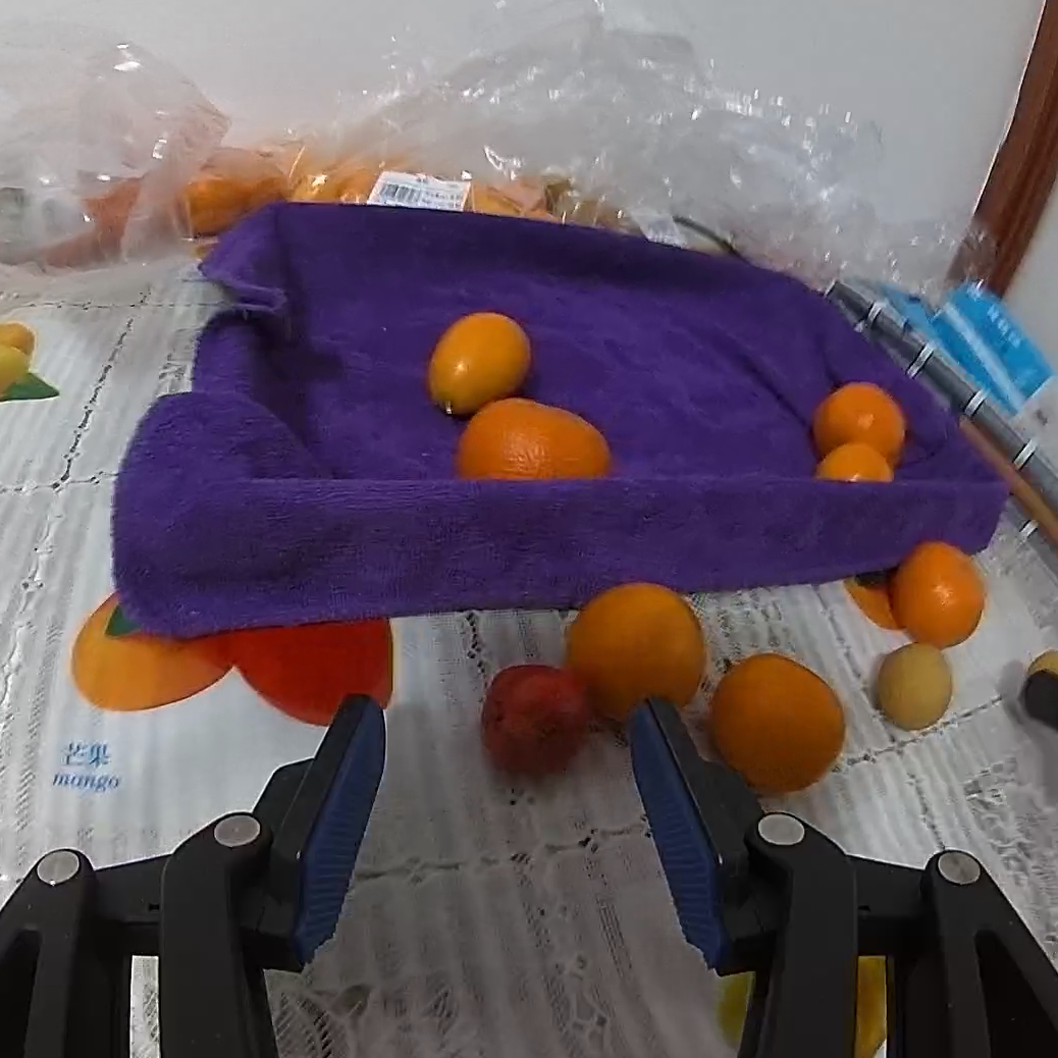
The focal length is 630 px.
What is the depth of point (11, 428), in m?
0.169
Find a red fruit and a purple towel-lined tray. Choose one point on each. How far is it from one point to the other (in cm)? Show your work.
Red fruit: pixel (534, 719), depth ≈ 12.7 cm
Purple towel-lined tray: pixel (415, 537), depth ≈ 14.2 cm
Offset across the image ≈ 4.6 cm
Depth offset = 14.2 − 12.7 = 1.5 cm
Straight-line distance = √(offset across the image² + depth offset²) = √(4.6² + 1.5²) = 4.8 cm
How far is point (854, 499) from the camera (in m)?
0.184
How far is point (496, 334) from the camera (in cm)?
20.4
